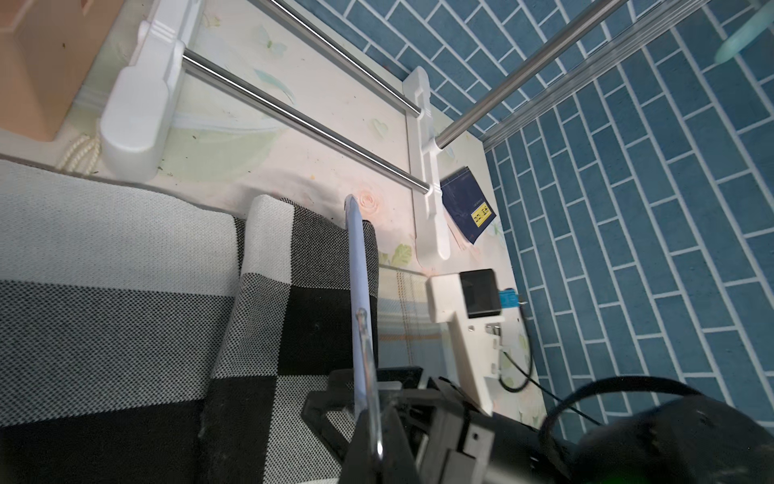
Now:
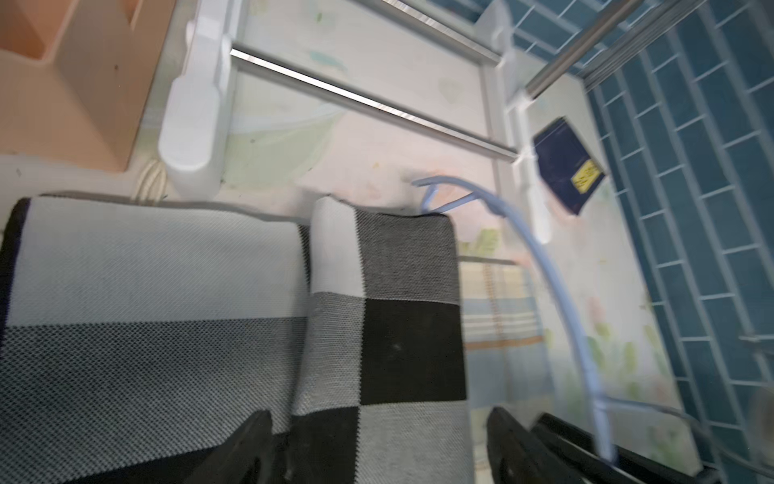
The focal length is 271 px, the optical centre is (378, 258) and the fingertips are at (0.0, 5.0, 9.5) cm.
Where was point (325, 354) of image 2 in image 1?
[249, 326]
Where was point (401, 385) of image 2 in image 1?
[317, 360]
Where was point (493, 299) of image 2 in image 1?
[403, 301]
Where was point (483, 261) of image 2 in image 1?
[397, 269]
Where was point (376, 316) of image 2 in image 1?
[300, 300]
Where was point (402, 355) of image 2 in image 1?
[320, 335]
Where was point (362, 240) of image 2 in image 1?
[296, 235]
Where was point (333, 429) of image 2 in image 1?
[249, 394]
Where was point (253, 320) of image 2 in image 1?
[181, 295]
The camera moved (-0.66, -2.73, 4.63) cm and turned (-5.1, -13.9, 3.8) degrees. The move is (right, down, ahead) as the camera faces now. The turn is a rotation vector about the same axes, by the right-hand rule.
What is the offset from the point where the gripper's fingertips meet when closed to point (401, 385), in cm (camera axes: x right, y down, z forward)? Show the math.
In image 1: (317, 360)
Lens distortion: small
Corrected for the turn = (317, 360) rotated by (5.1, 13.9, -3.8) degrees = (390, 333)
Disparity in y = 333 − 385 = -52 px
Pixels from centre = 333 − 258 = 75 px
Depth = (focal length × move down − pixels from centre × move ahead) ÷ disparity = (271 × (-2.73) − 75 × 4.63) ÷ (-52) = (-739.83 − 347.25) ÷ (-52) = -1087.08 ÷ (-52) = 20.9 cm
Right of the camera ≈ 1.8 cm
Down from the camera ≈ 9.1 cm
From the fingertips = (right, down, depth) − fingertips = (1.8, 9.1, 20.9) − (0.0, 5.0, 9.5) = (1.8, 4.1, 11.4) cm
Would closing now pinch that exact spot? no
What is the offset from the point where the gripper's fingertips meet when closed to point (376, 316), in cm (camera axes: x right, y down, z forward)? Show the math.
In image 1: (300, 300)
Lens distortion: small
Corrected for the turn = (300, 300) rotated by (5.1, 13.9, -3.8) degrees = (370, 277)
Disparity in y = 277 − 316 = -39 px
Pixels from centre = 277 − 258 = 19 px
Depth = (focal length × move down − pixels from centre × move ahead) ÷ disparity = (271 × (-2.73) − 19 × 4.63) ÷ (-39) = (-739.83 − 87.97) ÷ (-39) = -827.8 ÷ (-39) = 21.2 cm
Right of the camera ≈ -0.1 cm
Down from the camera ≈ 4.2 cm
From the fingertips = (right, down, depth) − fingertips = (-0.1, 4.2, 21.2) − (0.0, 5.0, 9.5) = (-0.1, -0.8, 11.7) cm
Would closing now pinch that exact spot? no
